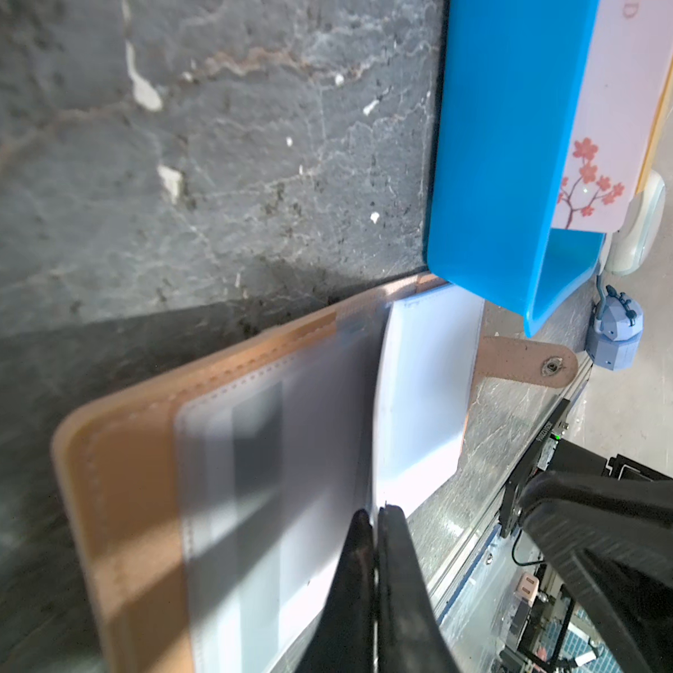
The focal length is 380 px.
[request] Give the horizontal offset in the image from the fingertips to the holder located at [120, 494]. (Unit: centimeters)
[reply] left by 4.5 cm
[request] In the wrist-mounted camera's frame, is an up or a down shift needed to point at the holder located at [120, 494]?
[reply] up
